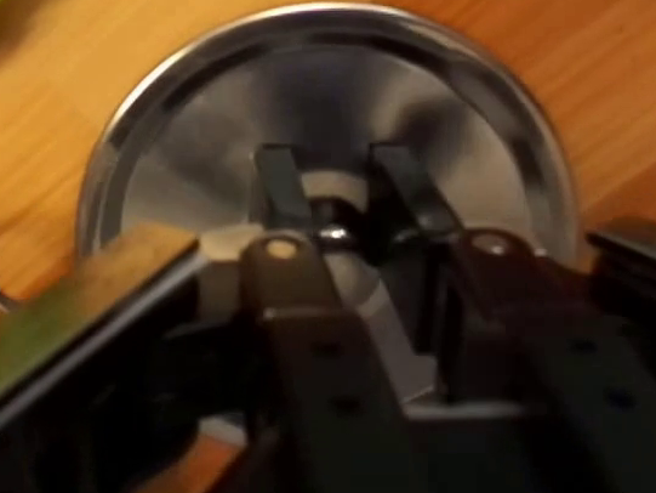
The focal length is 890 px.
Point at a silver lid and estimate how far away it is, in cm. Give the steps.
Position in the image: (177, 174)
Edge pixels: (106, 128), (553, 133)
Size in pixels = √((553 − 106)² + (133 − 128)²) = 447 px
Physical size ≈ 8.6 cm
Depth = focal length × physical size ÷ size in pixels = 890 × 8.6 ÷ 447 = 17.1 cm
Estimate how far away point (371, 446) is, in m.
0.080
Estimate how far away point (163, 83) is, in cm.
17.2
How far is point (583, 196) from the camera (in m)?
0.175
